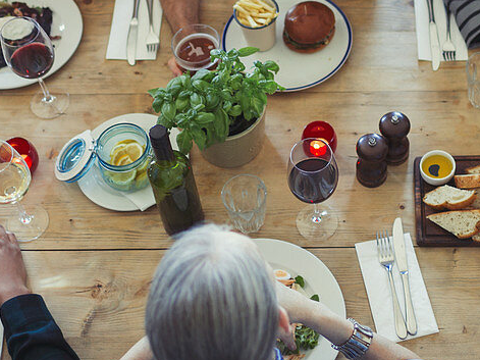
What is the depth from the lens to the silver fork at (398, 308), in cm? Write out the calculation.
Edge pixels: (381, 232), (401, 339)
True size across the view ≈ 22.2 cm
Size in pixels = √((401 − 381)² + (339 − 232)²) = 109 px
Focal length ≈ 780 px
Distance from the camera = focal length × true size / size in pixels = 780 × 22.2 / 109 = 158.9 cm
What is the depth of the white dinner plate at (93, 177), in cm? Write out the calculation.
Edge pixels: (142, 113), (114, 211)
True size across the view ≈ 22.0 cm
Size in pixels = √((142 − 114)² + (211 − 113)²) = 102 px
Distance from the camera = focal length × true size / size in pixels = 780 × 22.0 / 102 = 168.2 cm
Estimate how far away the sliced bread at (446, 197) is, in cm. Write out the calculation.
Edge pixels: (423, 197), (475, 197)
True size across the view ≈ 11.0 cm
Size in pixels = 475 − 423 = 52 px
Distance from the camera = focal length × true size / size in pixels = 780 × 11.0 / 52 = 165.0 cm
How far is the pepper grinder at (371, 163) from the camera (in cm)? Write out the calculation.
Edge pixels: (371, 132), (371, 187)
True size across the view ≈ 11.6 cm
Size in pixels = 187 − 132 = 55 px
Distance from the camera = focal length × true size / size in pixels = 780 × 11.6 / 55 = 164.5 cm
